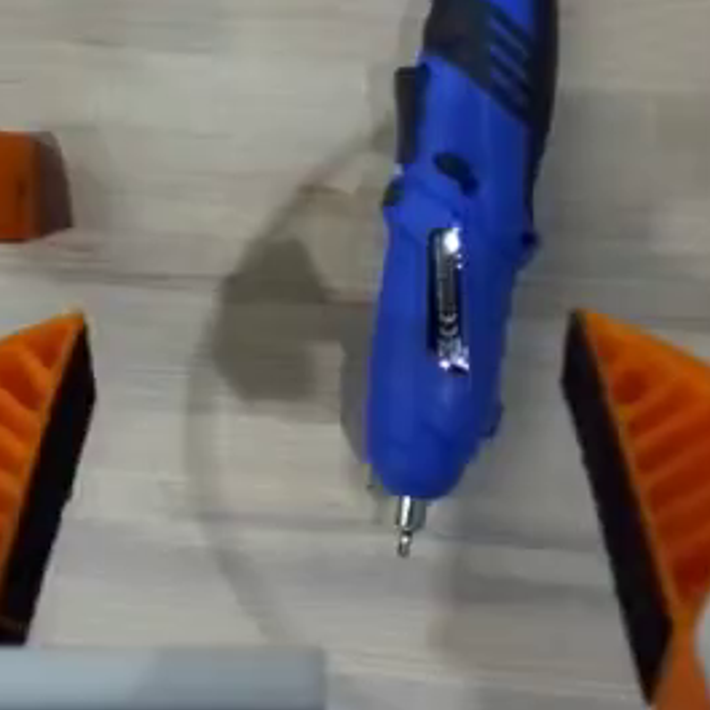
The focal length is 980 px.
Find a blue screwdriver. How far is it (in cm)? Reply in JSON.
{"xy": [472, 92], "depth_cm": 32.6}
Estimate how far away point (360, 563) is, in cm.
38.1
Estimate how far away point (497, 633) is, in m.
0.380
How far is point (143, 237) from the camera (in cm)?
37.5
